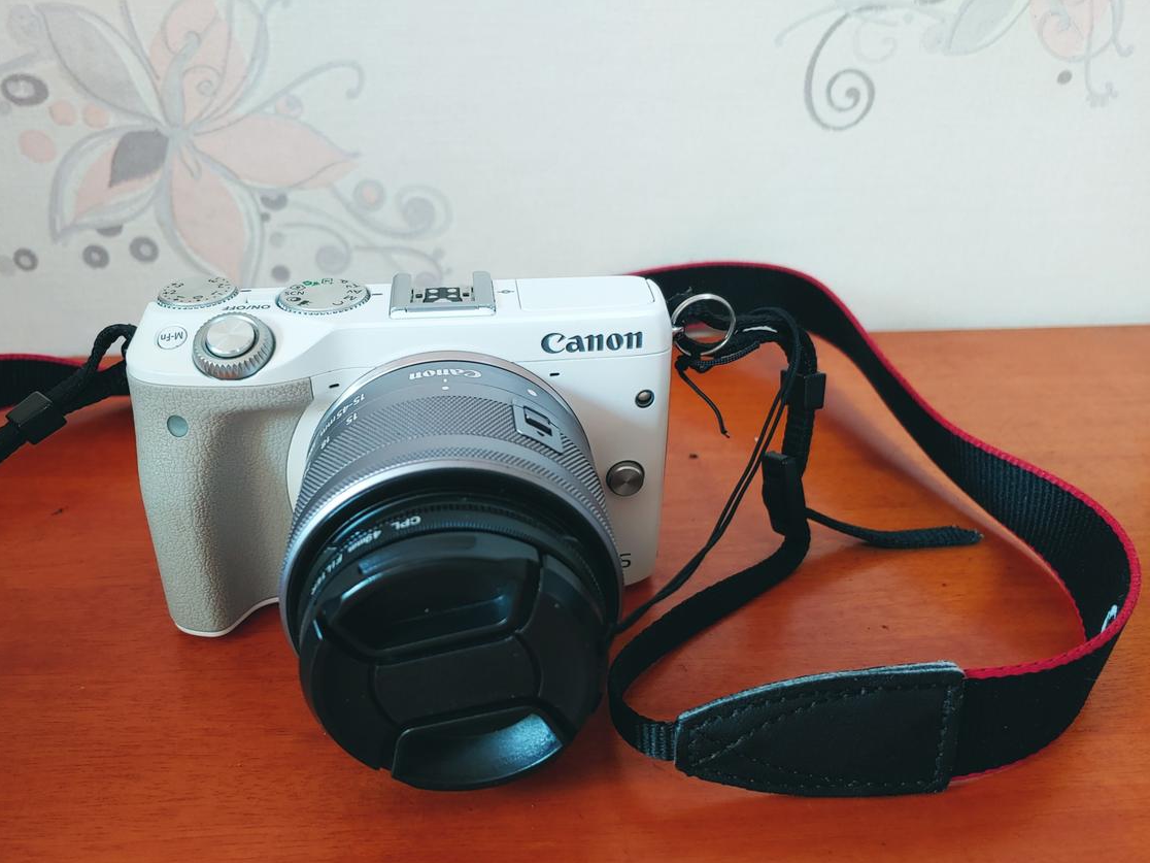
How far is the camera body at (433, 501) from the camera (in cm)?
18.7
